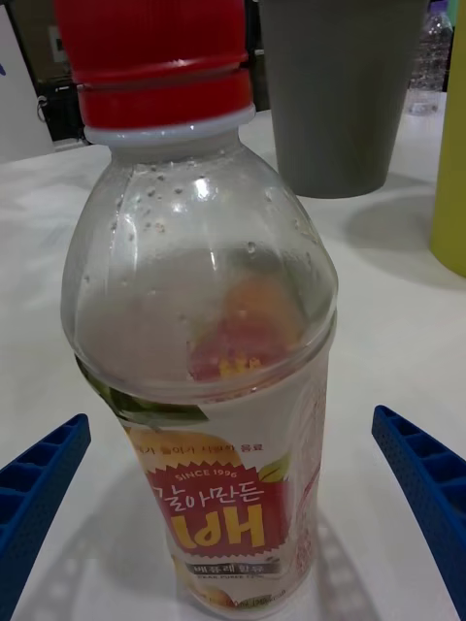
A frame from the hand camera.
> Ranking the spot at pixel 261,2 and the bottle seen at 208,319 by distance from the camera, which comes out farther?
the spot at pixel 261,2
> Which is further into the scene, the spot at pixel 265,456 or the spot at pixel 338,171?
the spot at pixel 338,171
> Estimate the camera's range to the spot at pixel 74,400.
26.7 cm
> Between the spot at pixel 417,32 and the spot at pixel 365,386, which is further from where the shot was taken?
the spot at pixel 417,32
